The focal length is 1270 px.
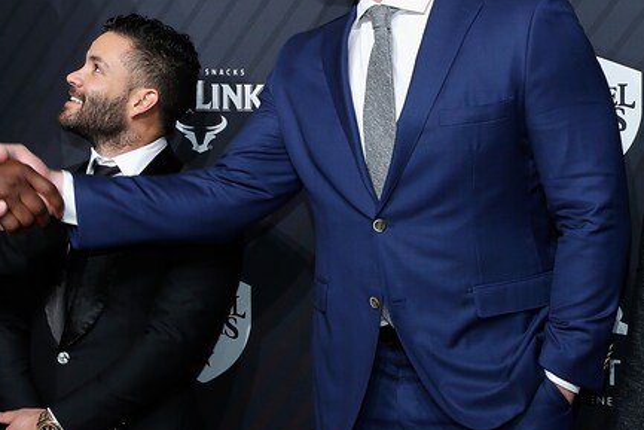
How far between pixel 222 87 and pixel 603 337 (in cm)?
116

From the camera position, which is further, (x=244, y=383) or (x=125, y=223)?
(x=244, y=383)

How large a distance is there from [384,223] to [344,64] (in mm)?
328

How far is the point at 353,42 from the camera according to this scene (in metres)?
2.46

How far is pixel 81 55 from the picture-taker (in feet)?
10.1

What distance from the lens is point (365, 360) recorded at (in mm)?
2333

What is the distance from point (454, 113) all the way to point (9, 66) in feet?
4.40

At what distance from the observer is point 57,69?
122 inches

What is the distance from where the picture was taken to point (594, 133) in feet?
7.45

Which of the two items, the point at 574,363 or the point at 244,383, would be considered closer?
the point at 574,363

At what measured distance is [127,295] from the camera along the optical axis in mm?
2524

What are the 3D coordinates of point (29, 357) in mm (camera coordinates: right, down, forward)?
(-590, 287, 2574)

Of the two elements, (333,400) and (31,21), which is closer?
(333,400)

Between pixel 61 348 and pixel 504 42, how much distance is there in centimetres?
105

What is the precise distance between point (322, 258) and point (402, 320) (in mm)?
222

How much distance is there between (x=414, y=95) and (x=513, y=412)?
591 mm

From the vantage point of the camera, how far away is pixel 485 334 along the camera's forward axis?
7.53 ft

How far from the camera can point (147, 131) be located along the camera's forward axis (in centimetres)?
265

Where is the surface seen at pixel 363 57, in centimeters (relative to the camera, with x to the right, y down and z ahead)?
(8, -30, 243)

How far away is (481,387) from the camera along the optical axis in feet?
7.46

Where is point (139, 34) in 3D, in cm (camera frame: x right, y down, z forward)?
(-38, -38, 266)
